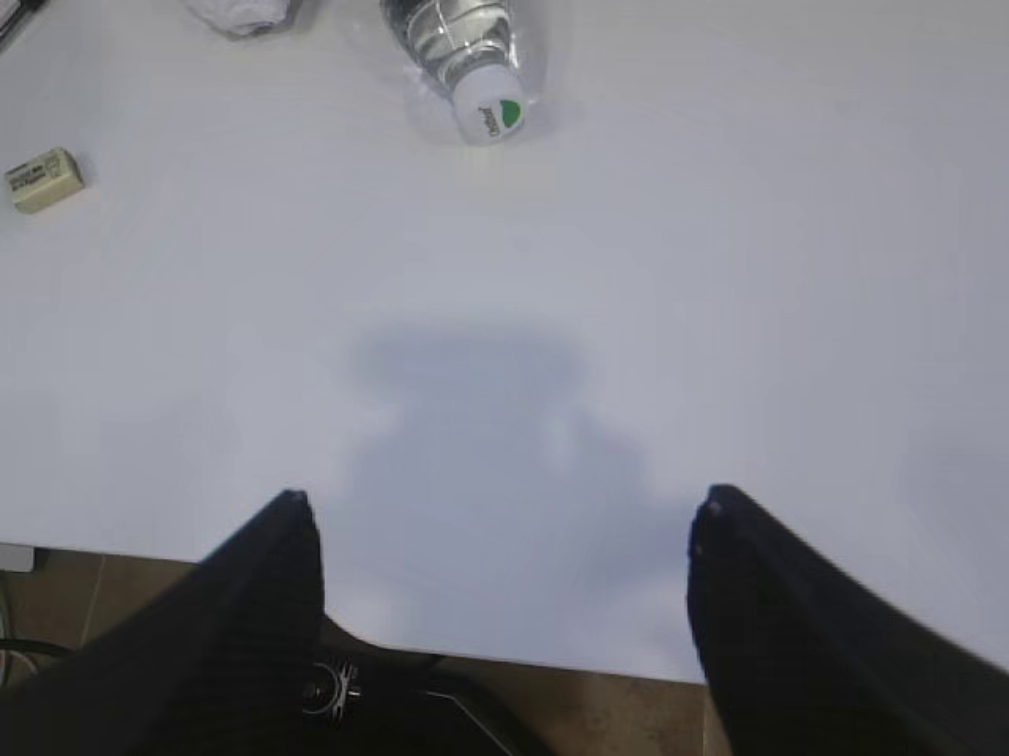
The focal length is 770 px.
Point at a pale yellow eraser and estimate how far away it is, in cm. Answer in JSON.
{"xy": [48, 180], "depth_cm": 39.0}
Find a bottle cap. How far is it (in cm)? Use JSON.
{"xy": [489, 98], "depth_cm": 34.4}
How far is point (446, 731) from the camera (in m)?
0.864
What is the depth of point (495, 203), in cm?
37.0
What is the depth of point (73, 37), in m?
0.436
